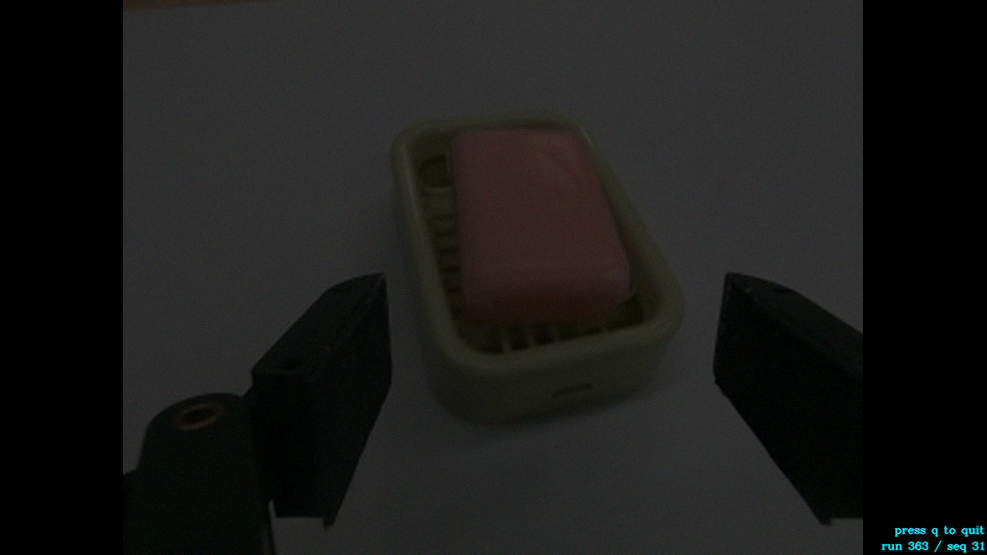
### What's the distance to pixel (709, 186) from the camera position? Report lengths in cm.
24.8 centimeters

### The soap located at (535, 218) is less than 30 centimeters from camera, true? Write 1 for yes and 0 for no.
1

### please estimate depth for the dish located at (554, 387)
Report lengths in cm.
15.8 centimeters

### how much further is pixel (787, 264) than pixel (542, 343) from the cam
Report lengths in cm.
5.9 centimeters

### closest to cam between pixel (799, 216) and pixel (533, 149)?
pixel (533, 149)

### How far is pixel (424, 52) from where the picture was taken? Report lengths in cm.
30.5 centimeters

